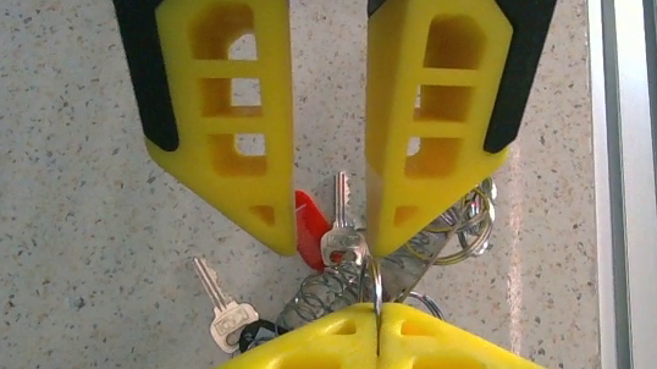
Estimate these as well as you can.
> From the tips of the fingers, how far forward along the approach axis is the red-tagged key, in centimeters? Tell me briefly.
14.0 cm forward.
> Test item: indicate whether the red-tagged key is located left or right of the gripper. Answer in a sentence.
I'm going with left.
